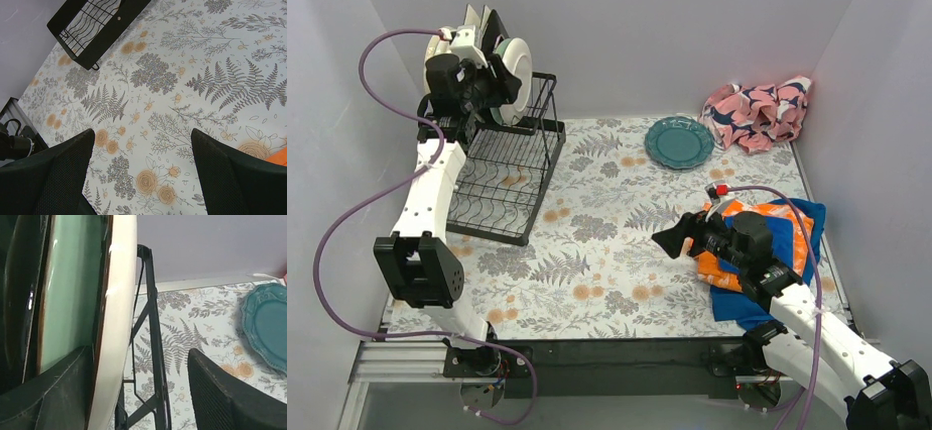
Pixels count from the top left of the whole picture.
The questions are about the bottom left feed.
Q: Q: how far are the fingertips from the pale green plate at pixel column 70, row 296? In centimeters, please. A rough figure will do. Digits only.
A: 4
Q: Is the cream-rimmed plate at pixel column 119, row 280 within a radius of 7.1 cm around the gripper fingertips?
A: Yep.
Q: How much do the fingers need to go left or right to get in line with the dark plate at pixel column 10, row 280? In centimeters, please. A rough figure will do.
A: left 4
